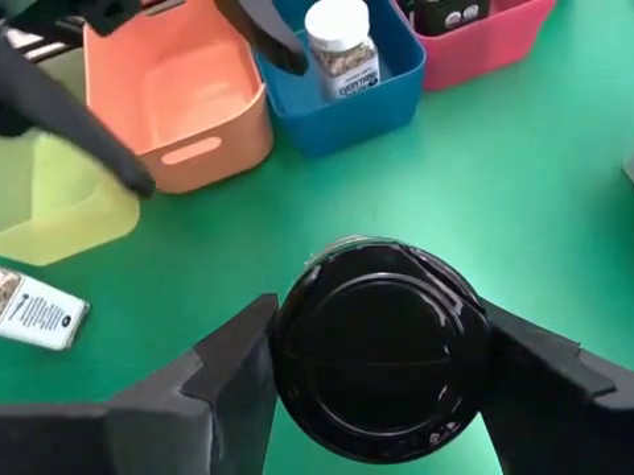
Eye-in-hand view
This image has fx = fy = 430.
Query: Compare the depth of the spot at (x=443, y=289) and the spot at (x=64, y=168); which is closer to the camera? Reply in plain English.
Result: The spot at (x=443, y=289) is nearer the lens.
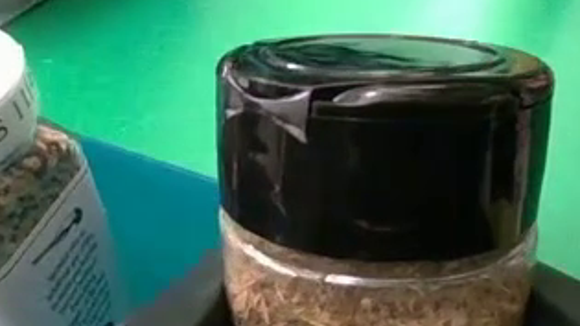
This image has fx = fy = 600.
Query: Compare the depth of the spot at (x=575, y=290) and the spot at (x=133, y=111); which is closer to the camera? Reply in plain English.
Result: The spot at (x=575, y=290) is nearer the lens.
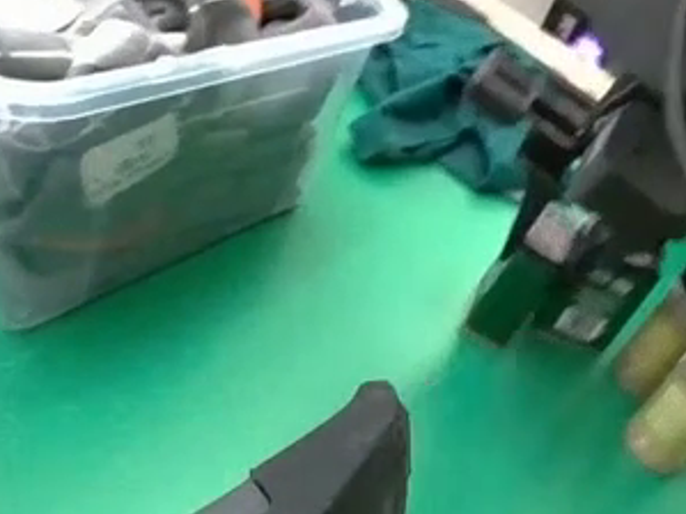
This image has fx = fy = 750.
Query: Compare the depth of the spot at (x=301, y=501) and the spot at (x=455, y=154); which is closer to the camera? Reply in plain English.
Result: The spot at (x=301, y=501) is nearer the lens.
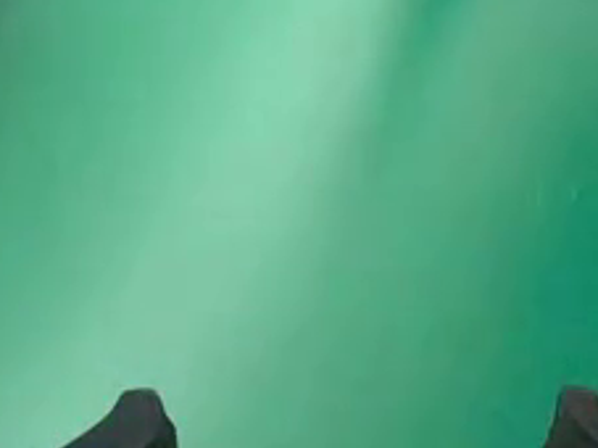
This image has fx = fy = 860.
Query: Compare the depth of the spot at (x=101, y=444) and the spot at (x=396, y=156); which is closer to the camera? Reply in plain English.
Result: The spot at (x=101, y=444) is nearer the lens.
